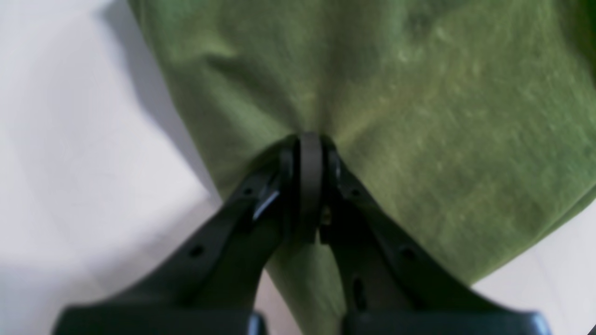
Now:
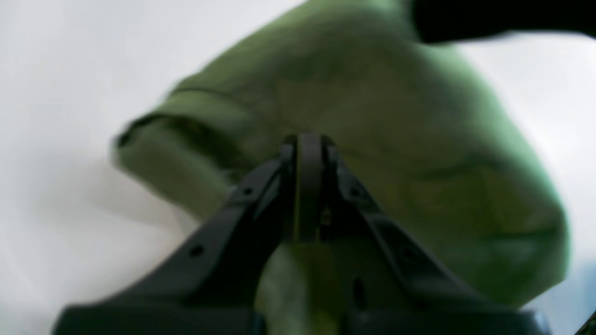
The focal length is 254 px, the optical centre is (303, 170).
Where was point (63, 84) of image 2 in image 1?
out of view
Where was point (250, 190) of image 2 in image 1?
on the gripper
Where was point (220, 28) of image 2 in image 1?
out of view
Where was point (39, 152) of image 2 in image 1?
out of view
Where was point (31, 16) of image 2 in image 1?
out of view
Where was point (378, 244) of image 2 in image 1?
on the gripper
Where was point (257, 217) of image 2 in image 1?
on the gripper
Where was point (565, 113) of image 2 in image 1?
out of view
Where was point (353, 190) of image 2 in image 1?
on the gripper
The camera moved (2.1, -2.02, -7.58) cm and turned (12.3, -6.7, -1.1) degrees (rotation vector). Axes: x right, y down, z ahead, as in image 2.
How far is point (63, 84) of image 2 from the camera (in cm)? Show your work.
In image 1: out of view, so can't triangulate
Depth by eye: about 23.6 cm
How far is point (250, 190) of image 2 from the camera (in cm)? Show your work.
In image 1: it moves with the camera, so can't triangulate
Depth by eye: about 8.7 cm
